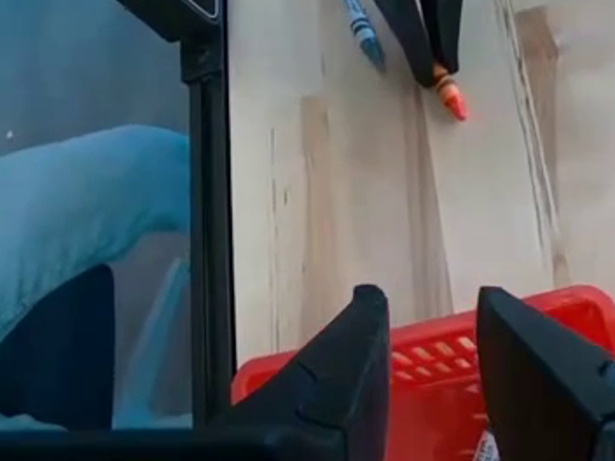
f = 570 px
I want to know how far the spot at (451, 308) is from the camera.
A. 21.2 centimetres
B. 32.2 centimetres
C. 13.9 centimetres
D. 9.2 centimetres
A.
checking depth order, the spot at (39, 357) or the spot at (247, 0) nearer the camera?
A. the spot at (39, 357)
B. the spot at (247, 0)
B.
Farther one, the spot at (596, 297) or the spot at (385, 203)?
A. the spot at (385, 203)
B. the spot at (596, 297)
A.
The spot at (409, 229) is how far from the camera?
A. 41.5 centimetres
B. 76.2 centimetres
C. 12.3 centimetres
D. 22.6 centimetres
D.
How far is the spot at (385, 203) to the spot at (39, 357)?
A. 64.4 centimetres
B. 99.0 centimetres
A.
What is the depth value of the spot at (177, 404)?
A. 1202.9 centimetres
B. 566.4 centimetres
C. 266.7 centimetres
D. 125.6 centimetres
D.
